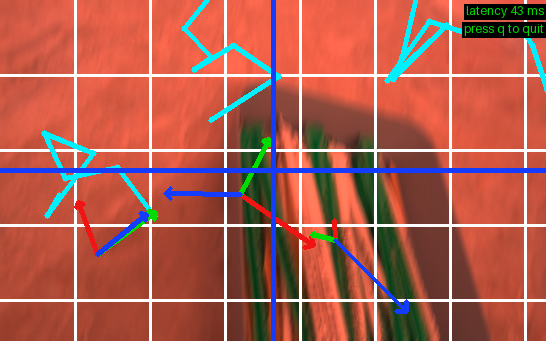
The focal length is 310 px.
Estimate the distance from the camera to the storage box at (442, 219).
The depth of the storage box at (442, 219) is 26.3cm.
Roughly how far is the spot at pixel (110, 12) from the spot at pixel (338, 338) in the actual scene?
The vector from the spot at pixel (110, 12) to the spot at pixel (338, 338) has a length of 27.3cm.
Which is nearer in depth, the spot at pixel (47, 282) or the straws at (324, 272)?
Between the spot at pixel (47, 282) and the straws at (324, 272), the one that comes first in depth is the spot at pixel (47, 282).
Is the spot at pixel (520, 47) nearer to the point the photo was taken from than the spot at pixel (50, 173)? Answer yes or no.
No
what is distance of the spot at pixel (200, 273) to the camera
In camera coordinates, the spot at pixel (200, 273) has a depth of 19.3cm.
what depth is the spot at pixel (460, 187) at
The camera depth at the spot at pixel (460, 187) is 35.3cm.
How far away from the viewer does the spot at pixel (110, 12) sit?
The image puts the spot at pixel (110, 12) at a depth of 24.3cm.
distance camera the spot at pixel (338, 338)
The spot at pixel (338, 338) appears at a camera distance of 18.8cm.
